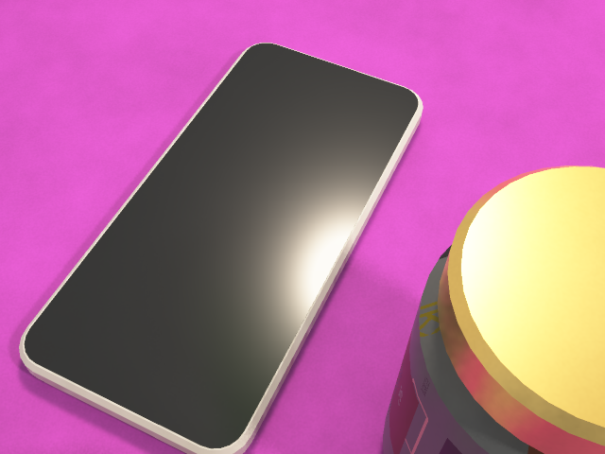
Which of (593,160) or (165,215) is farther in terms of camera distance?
(593,160)

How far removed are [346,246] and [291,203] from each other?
2.4 cm

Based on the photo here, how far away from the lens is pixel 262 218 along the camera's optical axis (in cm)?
23.9

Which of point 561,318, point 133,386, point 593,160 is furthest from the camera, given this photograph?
point 593,160

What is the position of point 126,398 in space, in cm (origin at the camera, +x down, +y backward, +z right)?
(4.8, -20.2, -4.9)

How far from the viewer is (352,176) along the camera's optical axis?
0.249 meters

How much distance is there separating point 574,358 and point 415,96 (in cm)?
17.1

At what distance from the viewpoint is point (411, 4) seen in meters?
0.317

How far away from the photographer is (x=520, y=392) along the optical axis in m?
0.114

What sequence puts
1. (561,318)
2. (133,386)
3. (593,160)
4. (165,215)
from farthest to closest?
(593,160) > (165,215) > (133,386) > (561,318)

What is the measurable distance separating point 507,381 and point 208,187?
0.150m

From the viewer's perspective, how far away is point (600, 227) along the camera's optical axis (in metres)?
0.132

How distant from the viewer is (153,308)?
0.218 m

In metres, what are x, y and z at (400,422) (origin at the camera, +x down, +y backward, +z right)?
(0.045, -0.167, 0.023)

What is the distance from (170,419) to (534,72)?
0.651 feet

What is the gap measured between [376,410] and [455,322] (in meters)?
0.093

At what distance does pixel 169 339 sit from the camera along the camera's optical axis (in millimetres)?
213

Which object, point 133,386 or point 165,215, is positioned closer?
point 133,386

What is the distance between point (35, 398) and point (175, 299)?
49 mm

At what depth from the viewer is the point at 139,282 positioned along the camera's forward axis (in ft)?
0.734

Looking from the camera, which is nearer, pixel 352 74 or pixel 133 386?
pixel 133 386

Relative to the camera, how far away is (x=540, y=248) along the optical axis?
0.423 ft

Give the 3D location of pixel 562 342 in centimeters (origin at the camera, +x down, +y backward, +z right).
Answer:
(1.9, -11.8, 4.3)
